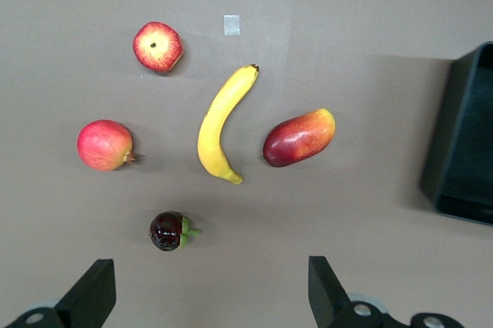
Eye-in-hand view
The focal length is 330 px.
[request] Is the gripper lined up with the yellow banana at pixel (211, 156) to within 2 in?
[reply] yes
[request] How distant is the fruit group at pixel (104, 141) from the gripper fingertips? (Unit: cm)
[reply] approximately 35.7 cm
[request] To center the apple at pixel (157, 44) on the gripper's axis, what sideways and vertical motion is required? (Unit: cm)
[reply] left: 9.6 cm; up: 16.9 cm
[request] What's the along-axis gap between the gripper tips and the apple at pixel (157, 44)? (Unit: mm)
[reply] approximately 302 mm
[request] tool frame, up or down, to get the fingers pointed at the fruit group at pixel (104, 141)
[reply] up
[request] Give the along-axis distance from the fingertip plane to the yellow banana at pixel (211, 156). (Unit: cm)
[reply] approximately 34.6 cm
